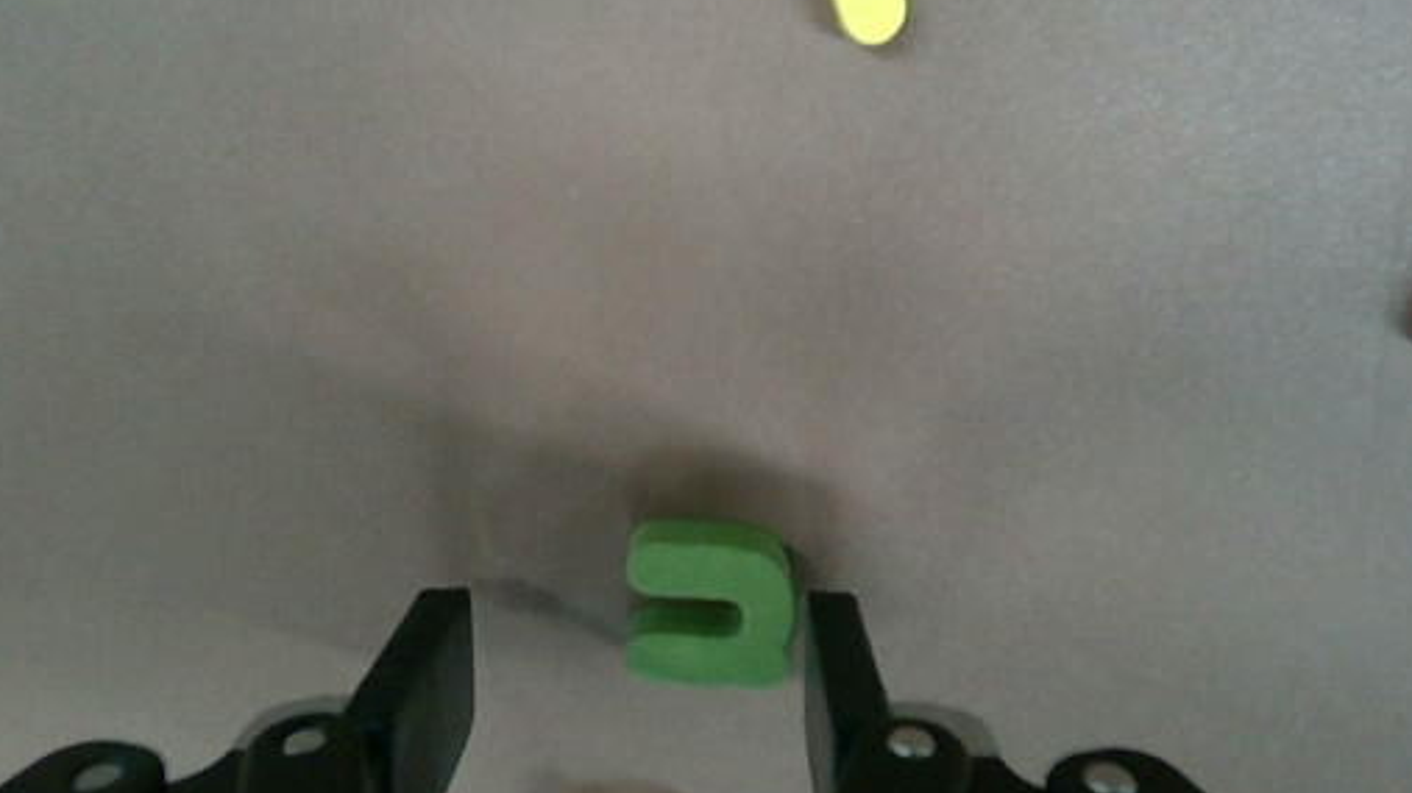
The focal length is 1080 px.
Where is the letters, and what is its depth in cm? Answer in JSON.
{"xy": [714, 599], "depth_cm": 16.2}
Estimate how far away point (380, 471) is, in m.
0.158
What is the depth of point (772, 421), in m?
0.155
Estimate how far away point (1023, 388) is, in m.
0.153
